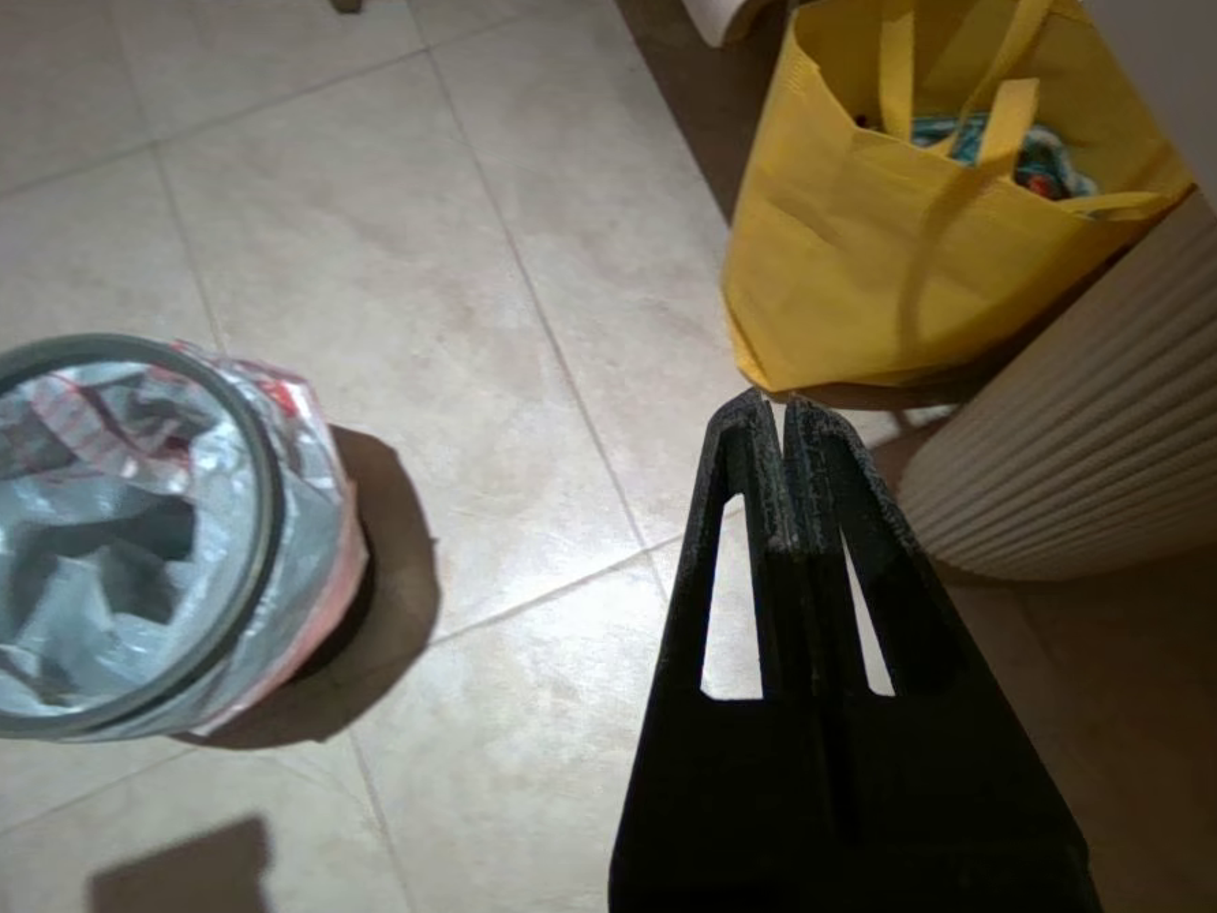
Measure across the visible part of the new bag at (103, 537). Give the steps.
Actual size ≈ 26.4 cm
Opposite edges: (86, 335), (122, 740)
Size in the image = sqrt((122 - 86)^2 + (740 - 335)^2) = 407 px
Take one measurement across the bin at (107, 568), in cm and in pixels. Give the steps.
Actual size ≈ 26.2 cm
Opposite edges: (107, 333), (107, 741)
Size in the image = 741 - 333 = 408 px
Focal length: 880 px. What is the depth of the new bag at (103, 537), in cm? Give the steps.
Distance from the camera = focal length * actual size / size in the image = 880 * 26.4 / 407 = 57.1 cm
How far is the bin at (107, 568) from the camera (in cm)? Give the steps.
Distance from the camera = focal length * actual size / size in the image = 880 * 26.2 / 408 = 56.5 cm
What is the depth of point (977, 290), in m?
0.631
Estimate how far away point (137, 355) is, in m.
0.577
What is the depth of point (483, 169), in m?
0.912
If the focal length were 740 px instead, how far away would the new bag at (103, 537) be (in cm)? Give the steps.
Distance from the camera = focal length * actual size / size in the image = 740 * 26.4 / 407 = 48.0 cm
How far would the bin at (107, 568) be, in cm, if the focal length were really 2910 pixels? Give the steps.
Distance from the camera = focal length * actual size / size in the image = 2910 * 26.2 / 408 = 186.9 cm
